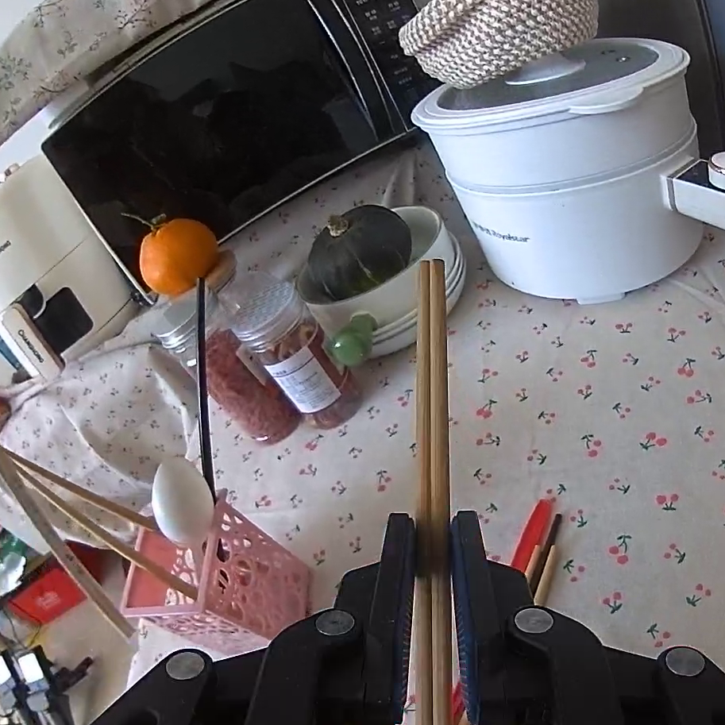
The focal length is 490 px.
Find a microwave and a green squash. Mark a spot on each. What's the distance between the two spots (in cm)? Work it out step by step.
Microwave: pixel (288, 79), depth ≈ 42.9 cm
Green squash: pixel (363, 247), depth ≈ 39.8 cm
Gap across the image ≈ 24.1 cm
Depth gap = 42.9 − 39.8 = 3.1 cm
Straight-line distance = √(gap across the image² + depth gap²) = √(24.1² + 3.1²) = 24.3 cm
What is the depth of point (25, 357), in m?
0.52
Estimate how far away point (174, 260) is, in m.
0.39
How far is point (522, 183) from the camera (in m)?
0.31
